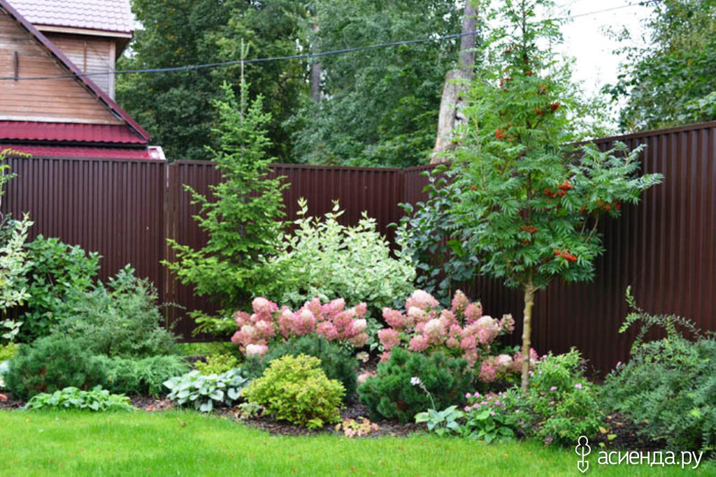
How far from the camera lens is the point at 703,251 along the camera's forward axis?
5648mm

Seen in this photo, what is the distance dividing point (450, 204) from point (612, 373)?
2931 millimetres

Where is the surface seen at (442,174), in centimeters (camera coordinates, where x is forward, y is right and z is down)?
(903, 99, -75)

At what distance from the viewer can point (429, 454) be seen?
4.75m

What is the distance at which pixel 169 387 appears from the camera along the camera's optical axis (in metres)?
6.29

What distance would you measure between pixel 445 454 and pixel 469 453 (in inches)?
6.2

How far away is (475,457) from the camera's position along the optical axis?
468 cm

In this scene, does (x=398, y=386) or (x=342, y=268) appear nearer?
(x=398, y=386)

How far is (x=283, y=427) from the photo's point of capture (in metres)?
5.55

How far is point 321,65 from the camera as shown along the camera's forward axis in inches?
901

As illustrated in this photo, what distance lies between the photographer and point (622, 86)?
1235cm

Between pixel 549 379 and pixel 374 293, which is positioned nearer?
pixel 549 379

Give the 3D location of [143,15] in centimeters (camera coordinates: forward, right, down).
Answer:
(2681, -749, -780)

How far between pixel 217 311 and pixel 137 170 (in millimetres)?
2187

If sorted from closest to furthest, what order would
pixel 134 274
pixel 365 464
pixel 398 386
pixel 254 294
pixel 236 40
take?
1. pixel 365 464
2. pixel 398 386
3. pixel 254 294
4. pixel 134 274
5. pixel 236 40

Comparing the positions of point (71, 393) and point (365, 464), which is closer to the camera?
point (365, 464)

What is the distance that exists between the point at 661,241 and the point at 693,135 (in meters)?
0.84

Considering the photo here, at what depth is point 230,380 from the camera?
20.4 feet

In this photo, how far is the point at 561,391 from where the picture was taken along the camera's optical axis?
5.01 meters

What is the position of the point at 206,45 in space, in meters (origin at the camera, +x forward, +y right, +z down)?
(24.41, -4.82, -6.16)

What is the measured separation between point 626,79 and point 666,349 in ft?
31.9

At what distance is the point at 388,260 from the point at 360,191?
5.99 ft

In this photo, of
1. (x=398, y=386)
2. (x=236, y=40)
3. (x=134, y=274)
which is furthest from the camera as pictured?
(x=236, y=40)
